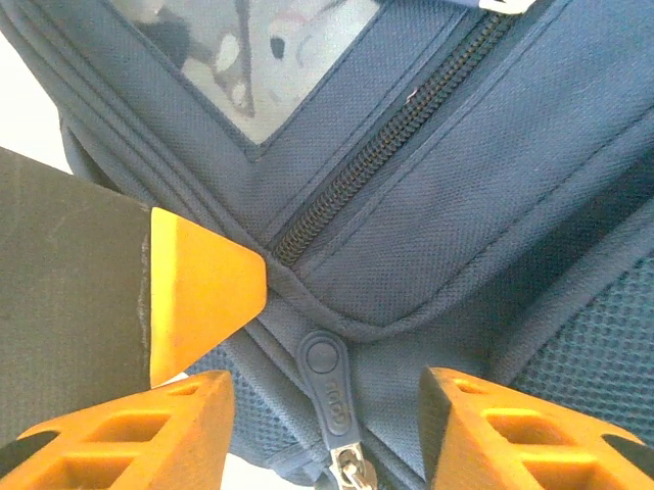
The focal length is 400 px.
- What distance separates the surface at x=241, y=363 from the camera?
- It's 0.125 meters away.
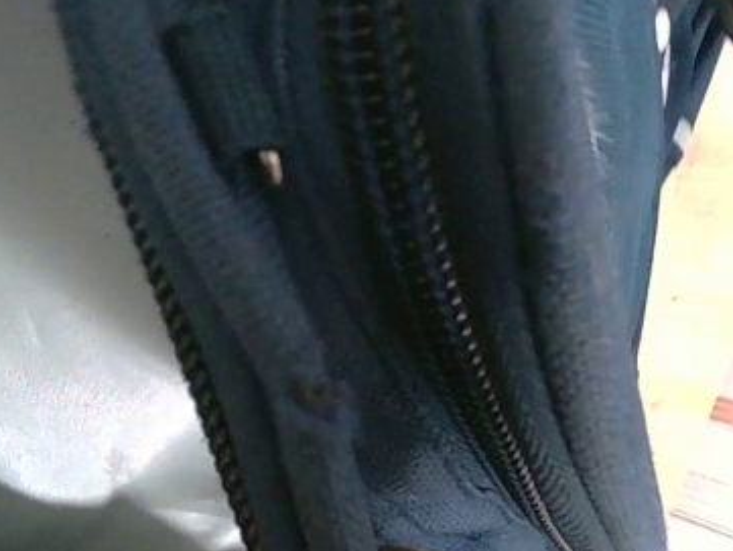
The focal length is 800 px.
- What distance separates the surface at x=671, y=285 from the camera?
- It's 0.563 meters away.
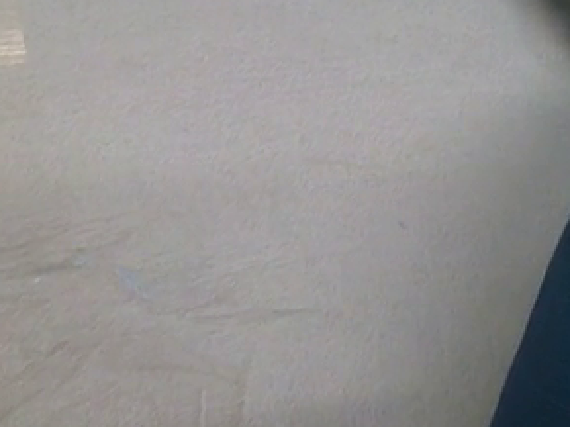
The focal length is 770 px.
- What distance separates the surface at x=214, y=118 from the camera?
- It's 0.237 meters away.
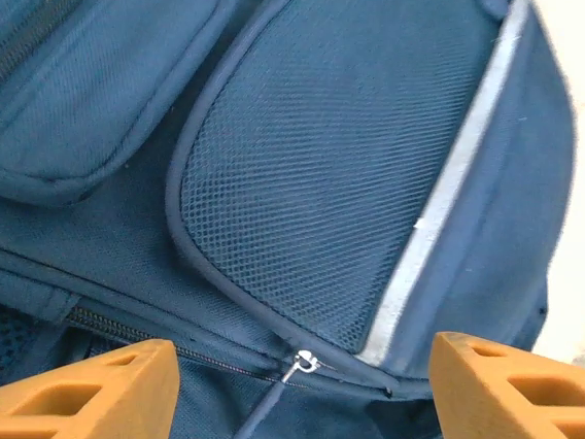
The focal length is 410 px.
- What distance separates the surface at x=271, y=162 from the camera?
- It's 0.135 meters away.
